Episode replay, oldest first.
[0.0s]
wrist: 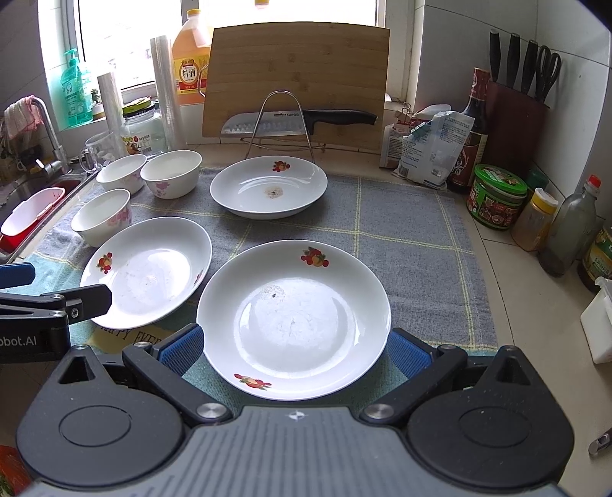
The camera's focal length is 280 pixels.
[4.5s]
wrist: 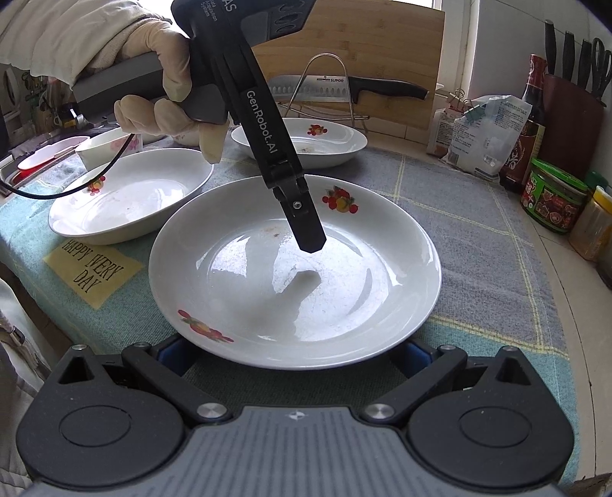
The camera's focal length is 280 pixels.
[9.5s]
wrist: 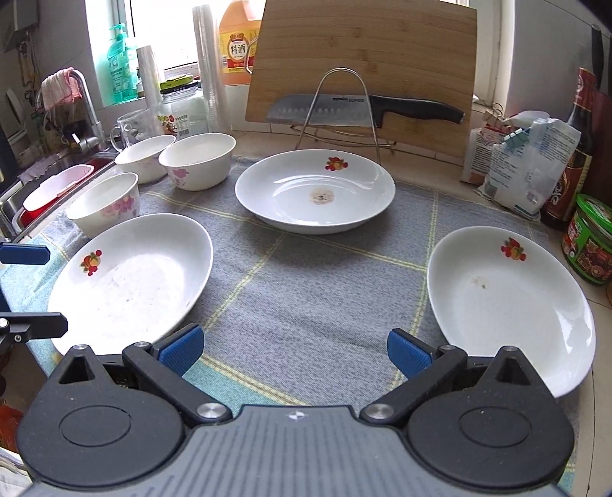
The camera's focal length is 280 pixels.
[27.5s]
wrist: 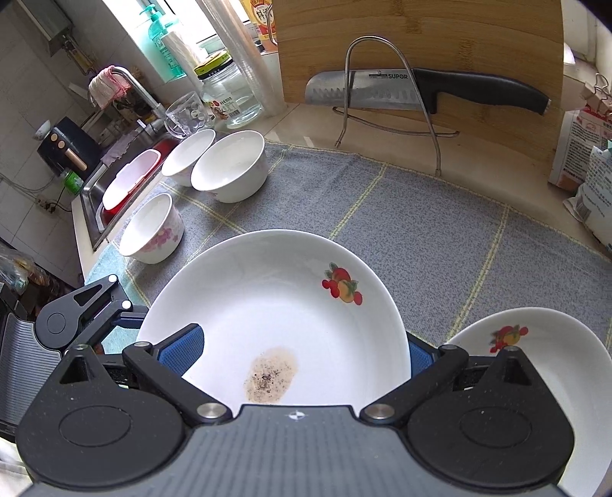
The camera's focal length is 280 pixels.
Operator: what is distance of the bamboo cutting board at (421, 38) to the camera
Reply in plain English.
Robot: It's about 19.3cm away.
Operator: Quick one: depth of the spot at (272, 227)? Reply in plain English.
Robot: About 32.3cm from the camera.
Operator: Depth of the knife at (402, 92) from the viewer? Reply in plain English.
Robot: I'd say 23.9cm.
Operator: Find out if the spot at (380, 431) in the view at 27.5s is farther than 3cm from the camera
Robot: Yes
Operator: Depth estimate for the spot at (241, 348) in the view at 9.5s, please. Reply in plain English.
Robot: That's 20.6cm.
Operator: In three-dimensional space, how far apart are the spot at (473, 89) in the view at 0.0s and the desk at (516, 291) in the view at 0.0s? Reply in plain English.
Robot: It comes to 33.7cm.
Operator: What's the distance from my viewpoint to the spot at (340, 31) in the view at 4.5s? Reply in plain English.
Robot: Approximately 38.2cm.
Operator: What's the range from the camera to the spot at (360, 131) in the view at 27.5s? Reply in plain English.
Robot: Roughly 35.7cm from the viewpoint.
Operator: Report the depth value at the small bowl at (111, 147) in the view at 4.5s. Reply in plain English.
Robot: Around 28.3cm.
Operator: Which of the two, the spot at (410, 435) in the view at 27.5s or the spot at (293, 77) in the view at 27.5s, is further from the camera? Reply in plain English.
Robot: The spot at (293, 77) in the view at 27.5s, I'd say.
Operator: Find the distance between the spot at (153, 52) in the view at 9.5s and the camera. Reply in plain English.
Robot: It's about 44.3cm away.
